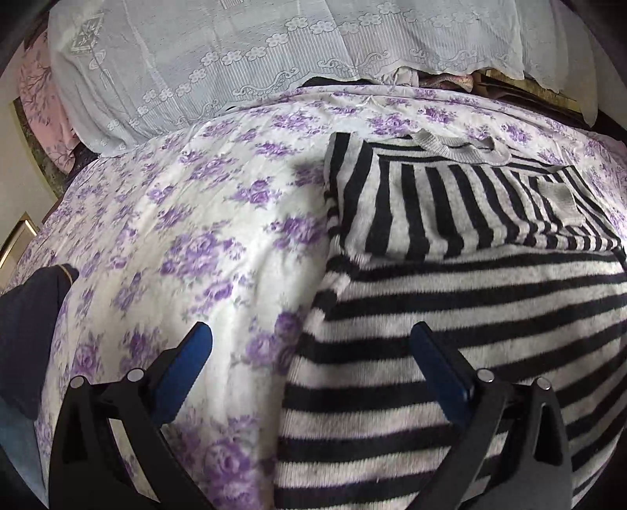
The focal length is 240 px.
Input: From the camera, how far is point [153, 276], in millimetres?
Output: About 181 mm.
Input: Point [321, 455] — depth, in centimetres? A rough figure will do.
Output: About 9 cm.
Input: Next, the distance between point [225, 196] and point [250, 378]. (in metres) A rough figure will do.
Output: About 0.19 m.
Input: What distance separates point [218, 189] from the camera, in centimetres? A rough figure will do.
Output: About 25 cm.
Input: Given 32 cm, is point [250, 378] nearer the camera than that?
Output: Yep.
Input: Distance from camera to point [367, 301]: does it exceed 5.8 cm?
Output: Yep.
